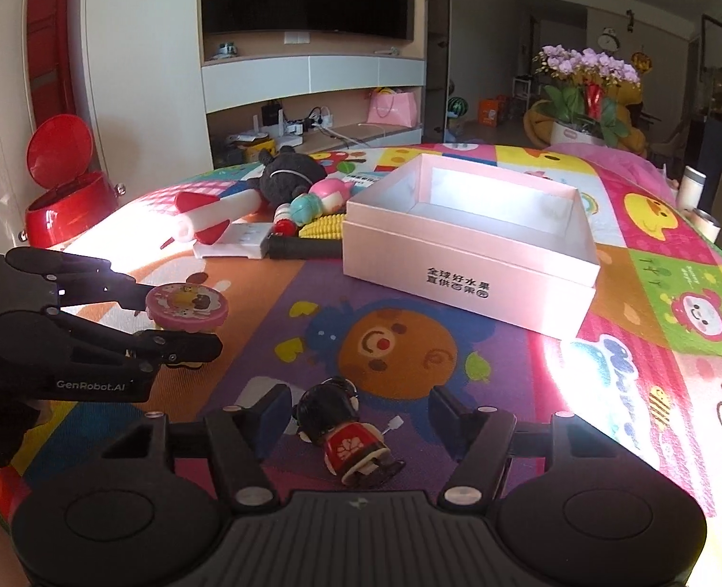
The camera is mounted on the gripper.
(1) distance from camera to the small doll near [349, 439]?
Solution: 0.129 m
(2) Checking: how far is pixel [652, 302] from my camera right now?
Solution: 0.319 m
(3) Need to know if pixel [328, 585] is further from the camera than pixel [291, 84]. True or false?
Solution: false
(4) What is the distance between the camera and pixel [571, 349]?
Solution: 0.232 m
